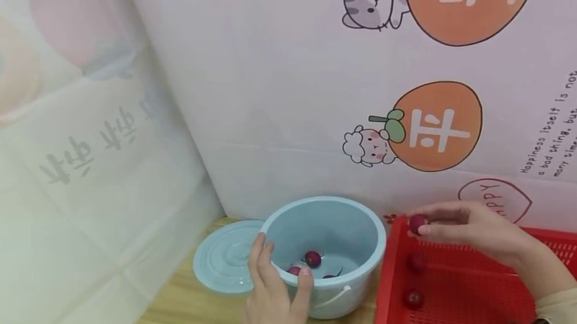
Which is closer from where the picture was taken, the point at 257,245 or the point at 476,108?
the point at 476,108

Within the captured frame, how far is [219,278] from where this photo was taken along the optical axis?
65.8cm

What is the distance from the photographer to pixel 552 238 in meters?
0.522

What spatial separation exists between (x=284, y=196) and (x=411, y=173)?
24.7 centimetres

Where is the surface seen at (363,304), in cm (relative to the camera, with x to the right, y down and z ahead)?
(12.7, 27.3, 56.9)

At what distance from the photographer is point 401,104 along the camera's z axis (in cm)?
47.5

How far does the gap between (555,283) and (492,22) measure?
0.334m

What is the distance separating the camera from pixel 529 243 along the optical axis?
381mm

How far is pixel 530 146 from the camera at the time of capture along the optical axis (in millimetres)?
448

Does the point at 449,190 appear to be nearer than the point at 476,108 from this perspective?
No

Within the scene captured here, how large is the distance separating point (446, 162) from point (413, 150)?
0.053 m

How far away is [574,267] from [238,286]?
1.897 feet

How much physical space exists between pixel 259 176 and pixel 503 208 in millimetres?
430

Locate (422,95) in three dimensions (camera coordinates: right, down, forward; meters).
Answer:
(0.176, -0.097, 0.455)

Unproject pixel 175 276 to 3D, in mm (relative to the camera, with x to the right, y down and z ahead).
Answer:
(-216, 246, 684)

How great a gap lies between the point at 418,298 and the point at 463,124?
31.5 cm

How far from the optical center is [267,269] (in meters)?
0.471

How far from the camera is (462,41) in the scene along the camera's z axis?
395 millimetres

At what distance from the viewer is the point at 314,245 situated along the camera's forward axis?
65.0 cm

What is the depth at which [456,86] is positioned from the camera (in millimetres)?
431
